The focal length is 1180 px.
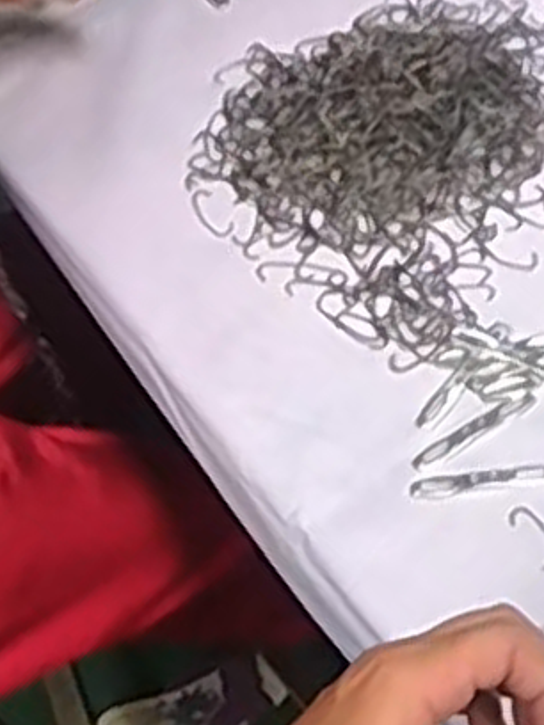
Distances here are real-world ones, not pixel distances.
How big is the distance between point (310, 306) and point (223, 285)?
0.051 m

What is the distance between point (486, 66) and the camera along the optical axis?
27.61 inches

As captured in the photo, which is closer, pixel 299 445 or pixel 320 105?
pixel 299 445

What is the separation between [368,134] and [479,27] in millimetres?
111

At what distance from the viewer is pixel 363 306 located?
63.0cm

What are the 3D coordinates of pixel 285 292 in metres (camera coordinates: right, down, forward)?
(0.008, -0.037, 0.643)

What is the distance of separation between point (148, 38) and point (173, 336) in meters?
0.232

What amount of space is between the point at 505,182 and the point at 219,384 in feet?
0.650

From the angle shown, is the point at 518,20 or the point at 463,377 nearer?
the point at 463,377

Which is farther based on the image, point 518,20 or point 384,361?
point 518,20

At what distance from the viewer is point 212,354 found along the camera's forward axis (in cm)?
62.5

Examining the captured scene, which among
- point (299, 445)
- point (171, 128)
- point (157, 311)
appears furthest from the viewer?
point (171, 128)

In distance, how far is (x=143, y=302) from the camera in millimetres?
654

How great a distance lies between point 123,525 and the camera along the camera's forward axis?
0.762 m

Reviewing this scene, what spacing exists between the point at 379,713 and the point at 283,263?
1.159 ft

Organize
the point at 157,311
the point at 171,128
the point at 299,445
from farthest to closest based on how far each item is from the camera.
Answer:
the point at 171,128 → the point at 157,311 → the point at 299,445

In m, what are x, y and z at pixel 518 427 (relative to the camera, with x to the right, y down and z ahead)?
(0.121, 0.032, 0.573)

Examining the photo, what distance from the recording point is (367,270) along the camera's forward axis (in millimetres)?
643

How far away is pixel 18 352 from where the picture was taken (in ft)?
3.005

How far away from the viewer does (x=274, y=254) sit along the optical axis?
0.659 m

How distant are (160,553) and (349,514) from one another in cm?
25.0

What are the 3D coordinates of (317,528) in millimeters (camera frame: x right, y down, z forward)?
(22, 80, 566)

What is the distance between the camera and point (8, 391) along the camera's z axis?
91.7cm
